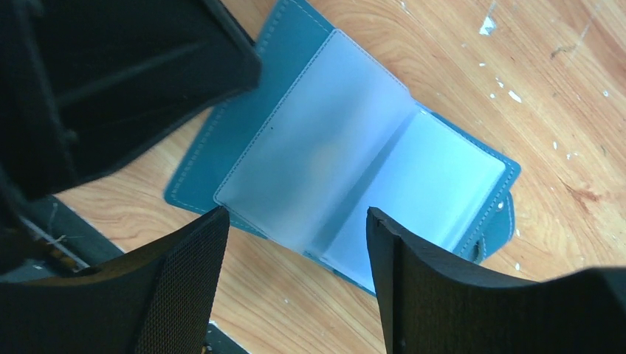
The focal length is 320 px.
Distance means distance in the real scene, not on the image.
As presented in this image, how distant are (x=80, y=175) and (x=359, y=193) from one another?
0.12 metres

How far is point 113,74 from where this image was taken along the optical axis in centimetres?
7.1

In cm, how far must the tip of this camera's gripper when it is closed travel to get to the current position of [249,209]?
2.4

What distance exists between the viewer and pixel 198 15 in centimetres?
8.8

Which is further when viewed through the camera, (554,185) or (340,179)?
(554,185)

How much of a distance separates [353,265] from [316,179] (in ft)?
0.18

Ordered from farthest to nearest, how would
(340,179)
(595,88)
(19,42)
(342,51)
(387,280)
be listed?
(595,88)
(340,179)
(342,51)
(387,280)
(19,42)

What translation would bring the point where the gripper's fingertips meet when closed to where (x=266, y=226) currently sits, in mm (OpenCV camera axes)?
(-16, 6, 8)

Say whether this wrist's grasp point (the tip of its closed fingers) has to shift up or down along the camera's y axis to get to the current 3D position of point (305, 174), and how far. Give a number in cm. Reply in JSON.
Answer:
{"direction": "up", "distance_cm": 2.0}

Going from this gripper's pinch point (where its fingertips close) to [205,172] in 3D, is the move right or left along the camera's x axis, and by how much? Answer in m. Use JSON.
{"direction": "left", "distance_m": 0.041}

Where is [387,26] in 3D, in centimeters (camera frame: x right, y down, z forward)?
(4.1, -7.9, 16.6)

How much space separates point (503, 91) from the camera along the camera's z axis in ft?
0.57

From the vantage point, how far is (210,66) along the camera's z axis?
4.01 inches

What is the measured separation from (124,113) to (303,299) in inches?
5.45

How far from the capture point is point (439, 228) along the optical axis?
0.566 feet

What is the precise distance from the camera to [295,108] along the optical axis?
140 millimetres

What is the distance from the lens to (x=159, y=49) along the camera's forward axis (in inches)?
3.25

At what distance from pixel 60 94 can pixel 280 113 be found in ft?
0.28

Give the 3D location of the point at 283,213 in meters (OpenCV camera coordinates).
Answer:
(-0.013, 0.019, 0.157)

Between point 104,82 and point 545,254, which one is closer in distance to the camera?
point 104,82

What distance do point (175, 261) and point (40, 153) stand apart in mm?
42

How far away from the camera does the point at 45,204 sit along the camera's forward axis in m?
0.17

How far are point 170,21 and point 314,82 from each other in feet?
0.22

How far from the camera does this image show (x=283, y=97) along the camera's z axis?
138 millimetres

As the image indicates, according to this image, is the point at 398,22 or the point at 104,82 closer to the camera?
the point at 104,82

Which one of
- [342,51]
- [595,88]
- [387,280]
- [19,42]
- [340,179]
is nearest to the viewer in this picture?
[19,42]

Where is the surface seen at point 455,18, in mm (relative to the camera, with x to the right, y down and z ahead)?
(78, -84, 168)
